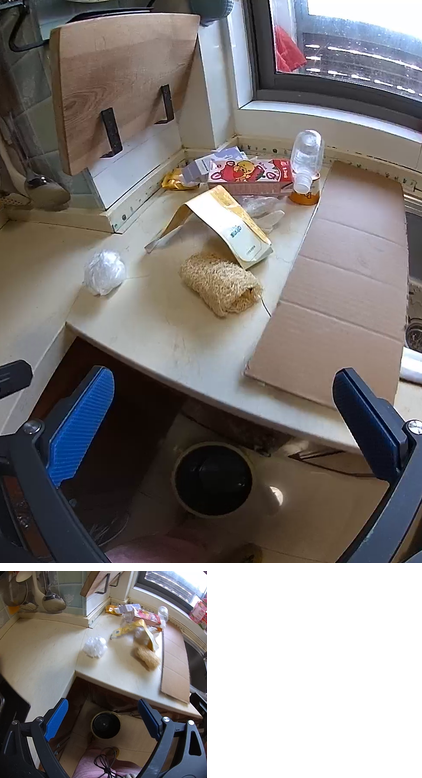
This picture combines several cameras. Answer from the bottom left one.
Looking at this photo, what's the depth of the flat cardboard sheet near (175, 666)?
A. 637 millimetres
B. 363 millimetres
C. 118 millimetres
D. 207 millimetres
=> B.
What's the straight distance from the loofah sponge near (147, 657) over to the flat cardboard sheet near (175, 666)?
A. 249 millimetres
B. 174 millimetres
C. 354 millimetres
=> B.
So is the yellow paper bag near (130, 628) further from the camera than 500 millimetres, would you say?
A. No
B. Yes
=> A.
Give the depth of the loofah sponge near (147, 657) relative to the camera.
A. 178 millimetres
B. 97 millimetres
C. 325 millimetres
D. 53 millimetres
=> C.
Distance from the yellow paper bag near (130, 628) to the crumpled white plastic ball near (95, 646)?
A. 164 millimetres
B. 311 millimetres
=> A.
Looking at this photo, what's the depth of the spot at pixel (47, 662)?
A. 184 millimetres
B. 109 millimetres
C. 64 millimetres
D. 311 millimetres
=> D.
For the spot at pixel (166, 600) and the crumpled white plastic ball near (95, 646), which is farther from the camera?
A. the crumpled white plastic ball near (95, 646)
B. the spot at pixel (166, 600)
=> B.
